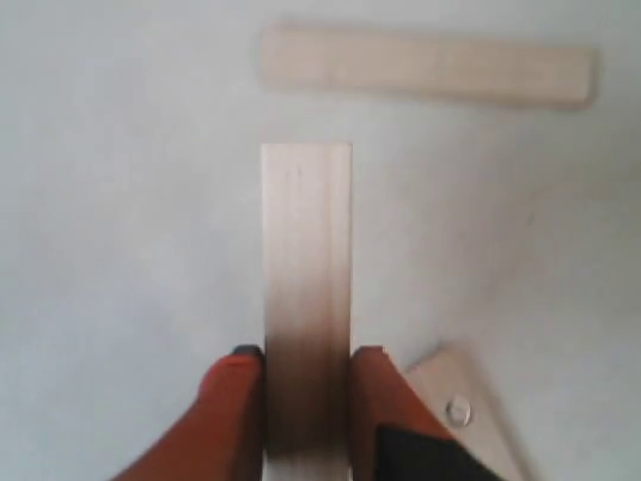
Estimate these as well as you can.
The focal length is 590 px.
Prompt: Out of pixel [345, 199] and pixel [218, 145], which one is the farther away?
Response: Pixel [218, 145] is more distant.

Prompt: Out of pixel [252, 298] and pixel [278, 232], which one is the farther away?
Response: Pixel [252, 298] is more distant.

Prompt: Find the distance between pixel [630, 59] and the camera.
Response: 19.6 cm or so.

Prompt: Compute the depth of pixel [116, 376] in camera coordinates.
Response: About 17.9 cm from the camera.

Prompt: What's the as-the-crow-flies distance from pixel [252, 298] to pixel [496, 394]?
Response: Just about 8.1 cm.

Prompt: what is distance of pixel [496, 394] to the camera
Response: It's roughly 18.6 cm from the lens.

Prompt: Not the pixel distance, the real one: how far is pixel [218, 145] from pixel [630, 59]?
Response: That's roughly 13.7 cm.

